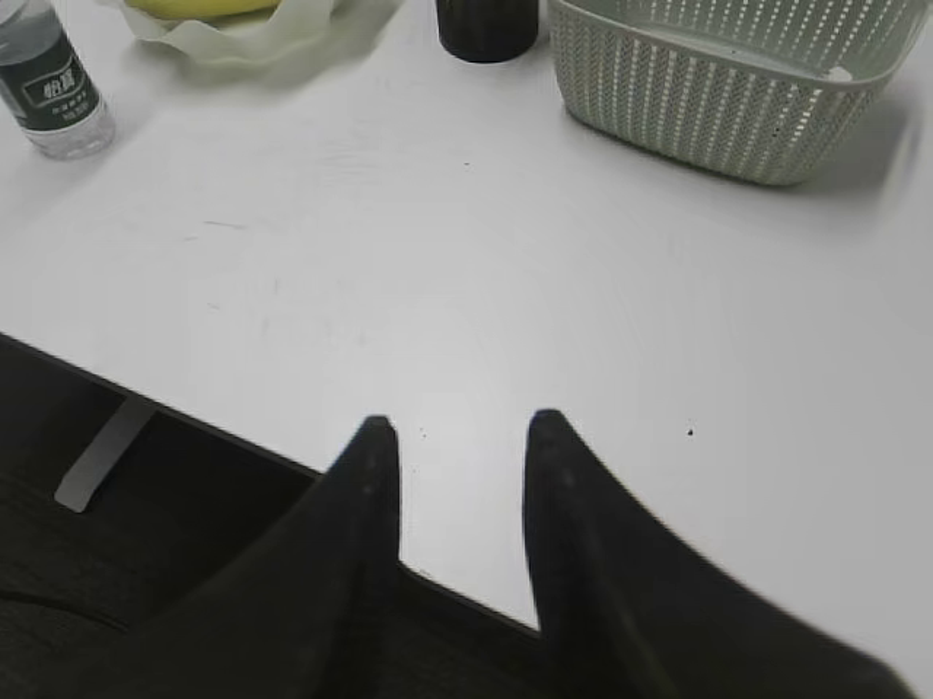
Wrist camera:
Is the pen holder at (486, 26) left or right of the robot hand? right
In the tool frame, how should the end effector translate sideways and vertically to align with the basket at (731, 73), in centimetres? You'd move 14.7 cm to the right and 3.6 cm up.
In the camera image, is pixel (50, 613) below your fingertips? Yes.
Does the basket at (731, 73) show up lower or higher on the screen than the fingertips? The basket at (731, 73) is higher in the image.
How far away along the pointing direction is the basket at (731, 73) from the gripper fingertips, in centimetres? 29.5 cm along the approach axis.
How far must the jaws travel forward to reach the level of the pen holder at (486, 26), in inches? Estimated 17.5 in.
